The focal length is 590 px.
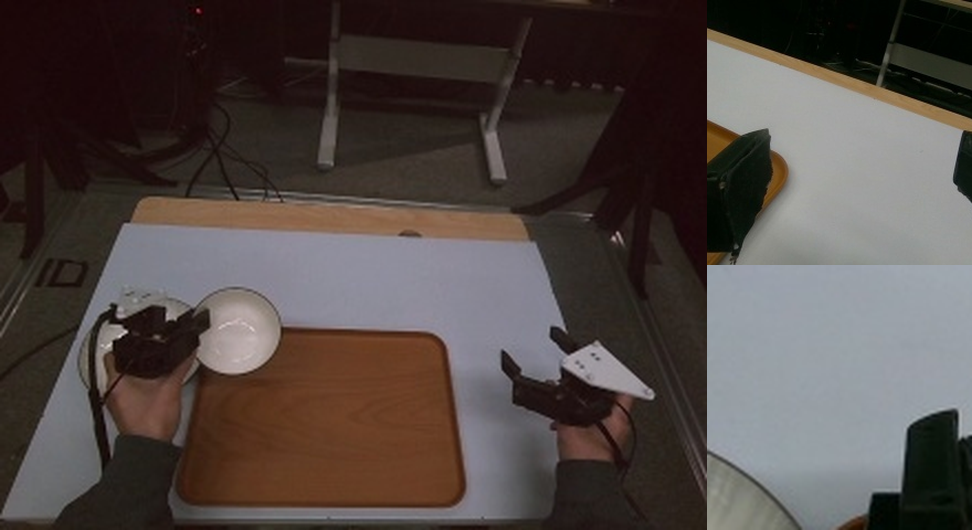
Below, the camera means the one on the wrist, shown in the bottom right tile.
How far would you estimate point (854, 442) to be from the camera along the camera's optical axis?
270 mm

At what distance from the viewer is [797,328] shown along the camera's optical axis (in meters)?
0.32

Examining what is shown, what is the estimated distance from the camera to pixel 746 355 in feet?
0.98

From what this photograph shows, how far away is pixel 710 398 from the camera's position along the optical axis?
0.910 feet

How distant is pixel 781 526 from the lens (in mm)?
206

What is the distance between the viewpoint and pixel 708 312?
12.37 inches

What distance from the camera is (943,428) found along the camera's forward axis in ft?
0.35

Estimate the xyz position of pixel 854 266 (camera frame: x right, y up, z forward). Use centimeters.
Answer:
(1.0, 7.7, 35.6)

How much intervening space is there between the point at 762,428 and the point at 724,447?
0.061 feet

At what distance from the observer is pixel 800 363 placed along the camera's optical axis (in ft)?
0.98

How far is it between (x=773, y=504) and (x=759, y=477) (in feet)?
0.15

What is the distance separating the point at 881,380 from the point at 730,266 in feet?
0.36

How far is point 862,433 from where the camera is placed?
0.896ft

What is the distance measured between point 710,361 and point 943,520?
229mm

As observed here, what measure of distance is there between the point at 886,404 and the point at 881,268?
10.6 centimetres

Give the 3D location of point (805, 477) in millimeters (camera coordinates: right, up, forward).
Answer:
(-14, -34, 254)

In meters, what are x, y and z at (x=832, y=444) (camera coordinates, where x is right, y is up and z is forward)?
(-0.002, -0.022, 0.267)
